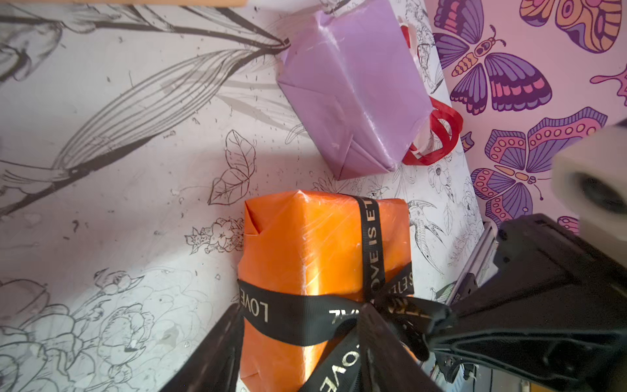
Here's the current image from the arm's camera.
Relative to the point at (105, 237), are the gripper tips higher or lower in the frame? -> Lower.
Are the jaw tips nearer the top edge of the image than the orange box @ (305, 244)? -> No.
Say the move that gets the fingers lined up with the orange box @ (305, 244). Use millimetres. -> Right by 2 mm, up by 5 mm.
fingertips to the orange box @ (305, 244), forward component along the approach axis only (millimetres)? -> 39 mm.
